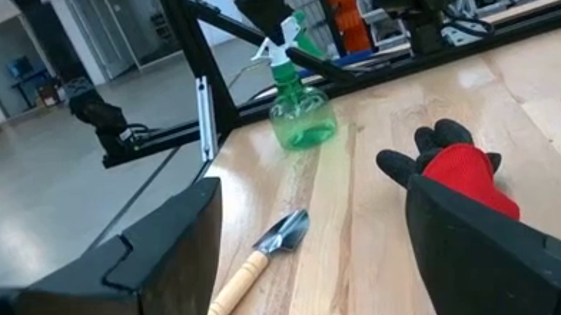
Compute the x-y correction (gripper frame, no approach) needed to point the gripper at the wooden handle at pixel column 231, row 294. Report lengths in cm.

left: 4.1; down: 21.9

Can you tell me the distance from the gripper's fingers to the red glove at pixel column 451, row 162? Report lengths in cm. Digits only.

26.5

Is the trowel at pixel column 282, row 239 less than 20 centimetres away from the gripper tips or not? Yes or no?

No

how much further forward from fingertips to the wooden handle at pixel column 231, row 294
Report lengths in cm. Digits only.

21.1

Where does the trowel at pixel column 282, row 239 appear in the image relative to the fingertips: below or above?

Below

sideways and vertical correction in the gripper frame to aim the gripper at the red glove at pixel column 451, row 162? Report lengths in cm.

right: 12.6; down: 9.8

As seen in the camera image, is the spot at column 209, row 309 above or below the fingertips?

Below

